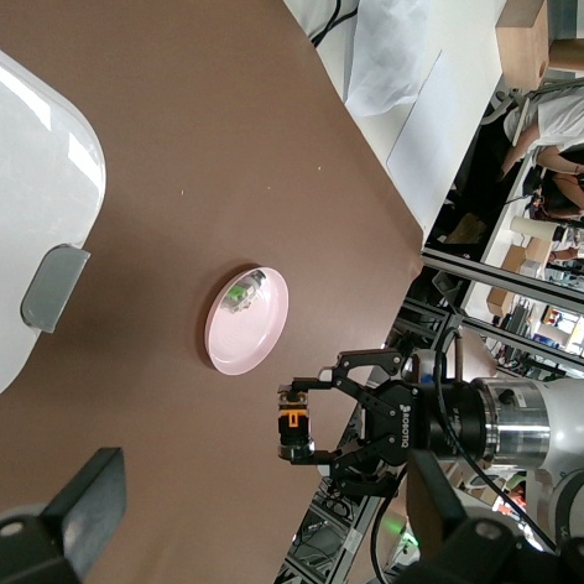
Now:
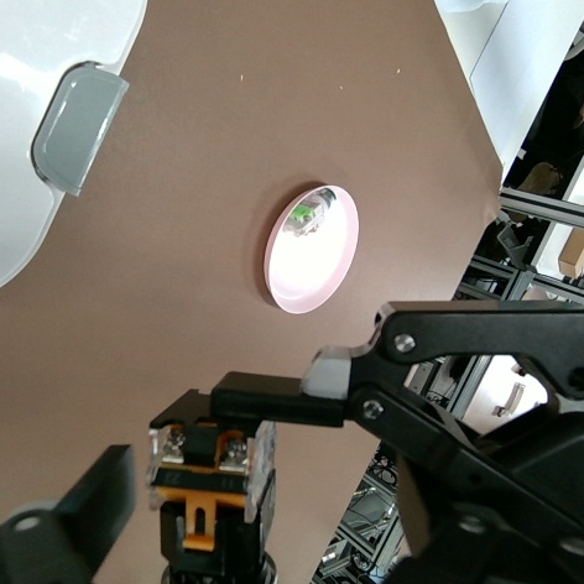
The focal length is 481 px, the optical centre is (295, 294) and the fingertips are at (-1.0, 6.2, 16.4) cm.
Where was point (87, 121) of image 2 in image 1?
[60, 283]
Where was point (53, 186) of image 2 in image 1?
[35, 327]
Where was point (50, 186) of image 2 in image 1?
[32, 328]
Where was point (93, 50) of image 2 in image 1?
[66, 237]
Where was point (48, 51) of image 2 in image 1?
[35, 244]
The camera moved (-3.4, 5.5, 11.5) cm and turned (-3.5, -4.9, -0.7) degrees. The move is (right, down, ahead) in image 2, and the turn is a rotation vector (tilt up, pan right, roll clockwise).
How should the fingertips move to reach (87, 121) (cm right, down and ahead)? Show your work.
In image 1: (60, 283)
Lens distortion: small
Corrected for the turn = (60, 283) rotated by (3.5, 4.9, 0.7) degrees = (109, 252)
Disparity in y = 252 - 121 = 131 px
Pixels from centre = 252 - 294 = -42 px
Depth = (focal length * move down - pixels from centre * move ahead) / disparity = (481 * 5.5 - (-42) * 11.5) / 131 = (2645.5 - (-483)) / 131 = 3128.5 / 131 = 23.9 cm
Right of the camera ≈ -10.5 cm
Down from the camera ≈ -8.7 cm
Offset = (right, down, depth) - fingertips = (-10.5, -8.7, 23.9) - (-1.0, 6.2, 16.4) = (-9.5, -14.9, 7.5) cm
Between the fingers? no
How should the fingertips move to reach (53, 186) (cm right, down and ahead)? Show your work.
In image 1: (35, 327)
Lens distortion: small
Corrected for the turn = (35, 327) rotated by (3.5, 4.9, 0.7) degrees = (86, 294)
Disparity in y = 294 - 186 = 108 px
Pixels from centre = 294 - 294 = 0 px
Depth = (focal length * move down - pixels from centre * move ahead) / disparity = (481 * 5.5 - 0 * 11.5) / 108 = (2645.5 - 0) / 108 = 2645.5 / 108 = 24.5 cm
Right of the camera = (x - centre x) * depth / focal length = (53 - 295) * 24.5 / 481 = -12.3 cm
Down from the camera = (y - centre y) * depth / focal length = (186 - 294) * 24.5 / 481 = -5.5 cm
Offset = (right, down, depth) - fingertips = (-12.3, -5.5, 24.5) - (-1.0, 6.2, 16.4) = (-11.3, -11.7, 8.1) cm
Between the fingers? no
